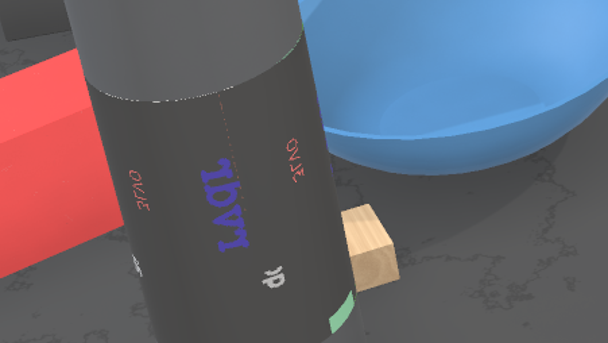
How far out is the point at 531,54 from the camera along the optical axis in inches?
37.05

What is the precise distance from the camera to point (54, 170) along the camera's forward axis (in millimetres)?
868

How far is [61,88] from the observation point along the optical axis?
883 mm

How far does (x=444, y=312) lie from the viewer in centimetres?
79.8

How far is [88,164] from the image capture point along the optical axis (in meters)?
0.88

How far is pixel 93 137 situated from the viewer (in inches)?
34.28

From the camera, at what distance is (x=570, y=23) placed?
3.063 ft

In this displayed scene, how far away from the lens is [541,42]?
3.088 ft
